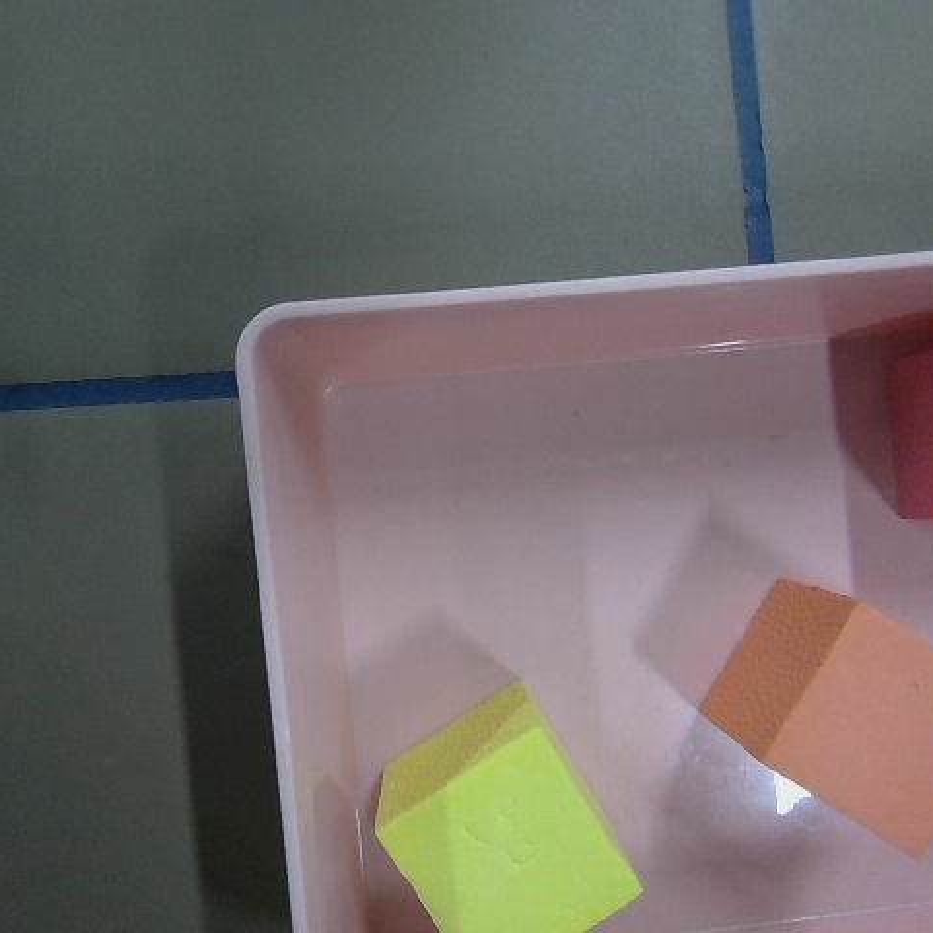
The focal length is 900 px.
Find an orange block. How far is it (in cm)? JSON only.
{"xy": [840, 698], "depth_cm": 29.1}
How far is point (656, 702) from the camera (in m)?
0.348
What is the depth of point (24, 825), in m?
0.337
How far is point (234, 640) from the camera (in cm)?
34.1
